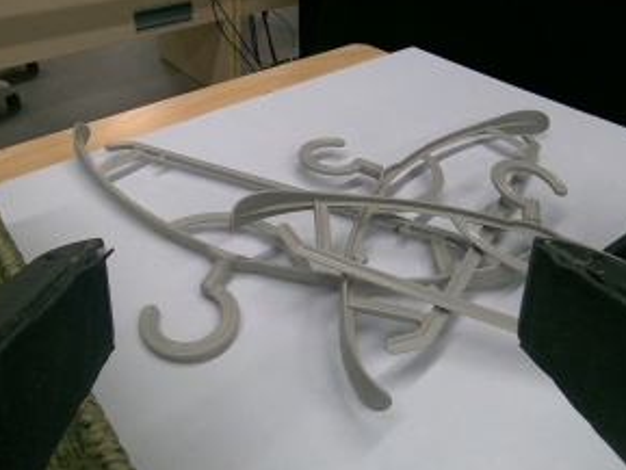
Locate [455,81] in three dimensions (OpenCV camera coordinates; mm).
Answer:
(186, -203, 635)

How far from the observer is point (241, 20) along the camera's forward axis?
1.629 metres

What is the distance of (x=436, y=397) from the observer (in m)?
0.281

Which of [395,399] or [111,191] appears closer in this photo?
[395,399]

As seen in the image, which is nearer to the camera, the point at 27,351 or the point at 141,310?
the point at 27,351

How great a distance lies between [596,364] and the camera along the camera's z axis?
3.19 inches

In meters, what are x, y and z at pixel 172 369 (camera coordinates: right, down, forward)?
(-0.084, 0.080, 0.272)

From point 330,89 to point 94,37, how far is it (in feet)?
3.640

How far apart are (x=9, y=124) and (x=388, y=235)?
1620mm

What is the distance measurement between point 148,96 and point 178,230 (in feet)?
5.200

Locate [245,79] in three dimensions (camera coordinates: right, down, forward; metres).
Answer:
(-0.090, -0.207, 0.613)

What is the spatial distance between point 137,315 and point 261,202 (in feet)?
0.402

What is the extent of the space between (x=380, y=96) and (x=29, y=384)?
1.871ft

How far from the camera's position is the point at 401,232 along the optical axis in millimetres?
381

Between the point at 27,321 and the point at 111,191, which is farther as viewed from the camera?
the point at 111,191

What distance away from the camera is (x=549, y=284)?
0.295ft

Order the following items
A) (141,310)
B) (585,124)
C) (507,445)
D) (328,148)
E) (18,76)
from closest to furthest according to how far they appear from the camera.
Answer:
1. (507,445)
2. (141,310)
3. (328,148)
4. (585,124)
5. (18,76)

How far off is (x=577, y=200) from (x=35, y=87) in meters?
1.913

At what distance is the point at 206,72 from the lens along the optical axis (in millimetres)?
1809

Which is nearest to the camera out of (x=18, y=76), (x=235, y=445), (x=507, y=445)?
(x=235, y=445)

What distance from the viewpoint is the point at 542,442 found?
26.8 centimetres

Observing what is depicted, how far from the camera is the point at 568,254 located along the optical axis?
88 millimetres

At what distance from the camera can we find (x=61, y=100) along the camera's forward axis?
5.444 feet
